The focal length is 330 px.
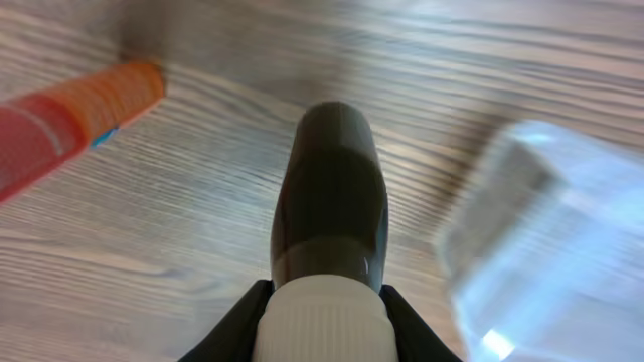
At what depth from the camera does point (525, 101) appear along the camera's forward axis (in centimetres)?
18.8

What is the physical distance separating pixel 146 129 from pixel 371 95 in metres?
0.14

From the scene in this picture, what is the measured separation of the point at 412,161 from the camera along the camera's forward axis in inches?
8.20

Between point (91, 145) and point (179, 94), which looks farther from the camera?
point (179, 94)

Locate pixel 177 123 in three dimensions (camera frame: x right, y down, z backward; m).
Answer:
(-0.088, -0.036, -0.197)

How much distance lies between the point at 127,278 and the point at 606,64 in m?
0.36

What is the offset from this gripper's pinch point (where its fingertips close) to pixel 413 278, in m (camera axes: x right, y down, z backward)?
(0.072, 0.043, -0.164)

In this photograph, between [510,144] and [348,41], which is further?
[510,144]

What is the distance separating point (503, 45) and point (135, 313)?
1.118ft

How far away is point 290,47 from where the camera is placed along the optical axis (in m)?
0.17

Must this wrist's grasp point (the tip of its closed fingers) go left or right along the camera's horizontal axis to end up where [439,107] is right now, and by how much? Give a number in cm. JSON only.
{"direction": "right", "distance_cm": 6.9}

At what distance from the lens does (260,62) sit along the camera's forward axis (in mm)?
179

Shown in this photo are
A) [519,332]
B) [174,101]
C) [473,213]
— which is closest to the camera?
[174,101]

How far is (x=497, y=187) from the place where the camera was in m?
0.22

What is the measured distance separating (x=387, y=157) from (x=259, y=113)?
0.08 metres

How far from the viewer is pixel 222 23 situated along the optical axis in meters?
0.17

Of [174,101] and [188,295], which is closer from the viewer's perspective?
[174,101]

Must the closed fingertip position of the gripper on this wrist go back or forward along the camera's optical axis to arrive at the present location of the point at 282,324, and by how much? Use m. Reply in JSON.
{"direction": "back", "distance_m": 0.029}

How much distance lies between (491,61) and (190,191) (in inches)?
7.90

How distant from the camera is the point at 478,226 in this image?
0.766 ft

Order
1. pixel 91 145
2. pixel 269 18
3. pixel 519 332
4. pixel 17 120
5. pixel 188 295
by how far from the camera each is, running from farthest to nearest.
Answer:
1. pixel 519 332
2. pixel 188 295
3. pixel 269 18
4. pixel 91 145
5. pixel 17 120

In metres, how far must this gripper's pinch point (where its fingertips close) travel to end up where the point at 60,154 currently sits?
0.11

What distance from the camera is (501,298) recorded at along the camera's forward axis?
0.887 ft

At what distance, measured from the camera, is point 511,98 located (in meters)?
0.19

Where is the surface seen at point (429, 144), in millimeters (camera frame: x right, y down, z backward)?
(65, -23, -202)

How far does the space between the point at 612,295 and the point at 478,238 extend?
0.14 meters

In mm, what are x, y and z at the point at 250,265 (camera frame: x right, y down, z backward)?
(-57, 65, -254)
